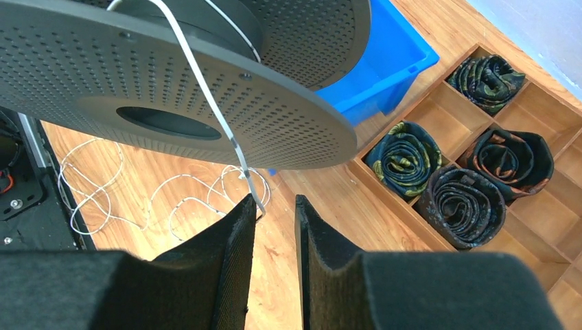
- Left/right offset of the blue bin at 368,92 with respect to the end effector?
- 97 mm right.
- Is the wooden divided tray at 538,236 on the left or right of the gripper as seen in the photo?
- Right.
